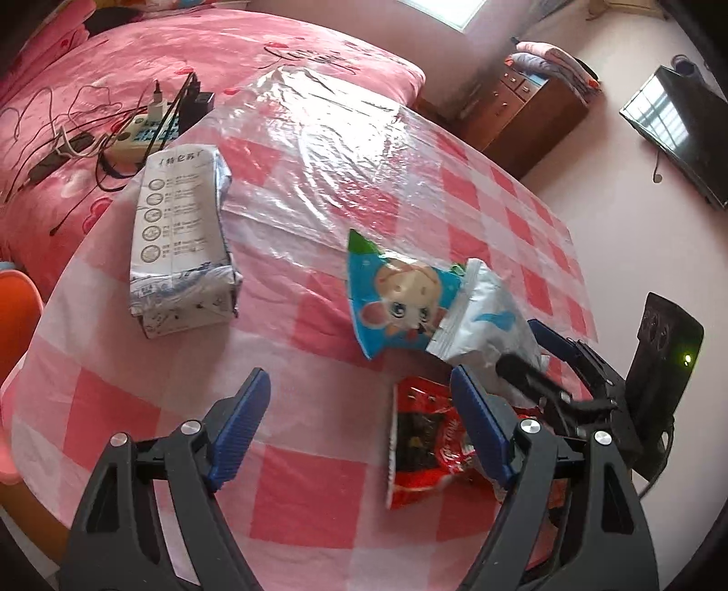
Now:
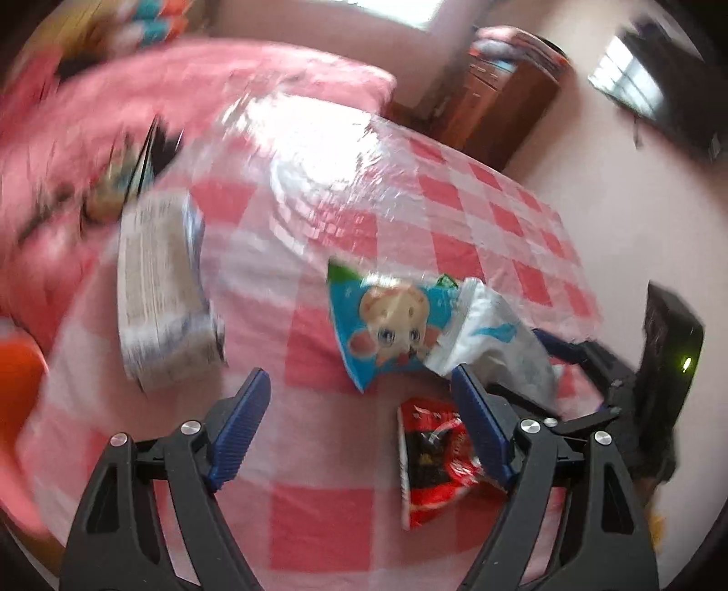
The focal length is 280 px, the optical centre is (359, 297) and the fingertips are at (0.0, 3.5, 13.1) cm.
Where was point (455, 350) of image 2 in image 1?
[458, 335]
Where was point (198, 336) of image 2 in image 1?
[214, 285]
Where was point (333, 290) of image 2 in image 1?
[351, 259]
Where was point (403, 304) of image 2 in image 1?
[417, 282]
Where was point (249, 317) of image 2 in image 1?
[265, 275]
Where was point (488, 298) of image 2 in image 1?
[491, 282]
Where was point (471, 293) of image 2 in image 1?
[475, 274]
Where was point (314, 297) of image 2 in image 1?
[331, 264]
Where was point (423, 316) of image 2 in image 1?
[435, 297]
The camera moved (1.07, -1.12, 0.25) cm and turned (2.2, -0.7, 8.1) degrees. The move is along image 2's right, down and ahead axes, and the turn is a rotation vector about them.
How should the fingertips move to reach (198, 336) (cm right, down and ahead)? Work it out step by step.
Match in image 1: (214, 285)
Lens distortion: too large to triangulate
Depth by eye ≈ 11.3 cm
Right of the camera ≈ -7.5 cm
Down from the camera ≈ 1.8 cm
From the fingertips = (right, down, depth) − fingertips = (-7.5, 1.8, 11.3) − (0.0, 3.5, 13.1) = (-7.5, -1.7, -1.8) cm
Between the fingers? no
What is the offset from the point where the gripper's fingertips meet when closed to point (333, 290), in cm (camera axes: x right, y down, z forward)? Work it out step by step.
Match in image 1: (351, 259)
Lens distortion: small
Without the rotation = (351, 259) rotated by (-2.2, 0.7, -8.1) degrees = (350, 271)
Shift in y = 271 − 290 = -19 px
Pixels from centre = 271 − 297 = -26 px
Depth = (focal length × move down − pixels from centre × move ahead) ÷ shift = (280 × (-1.12) − (-26) × 0.25) ÷ (-19) = (-313.6 − (-6.5)) ÷ (-19) = -307.1 ÷ (-19) = 16.2 cm
Right of the camera = (x − centre x) × depth ÷ focal length = (333 − 359) × 16.2 ÷ 280 = -1.5 cm
Down from the camera = (y − centre y) × depth ÷ focal length = (290 − 297) × 16.2 ÷ 280 = -0.4 cm
From the fingertips = (right, down, depth) − fingertips = (-1.5, -0.4, 16.2) − (0.0, 3.5, 13.1) = (-1.5, -3.9, 3.1) cm
Between the fingers? no
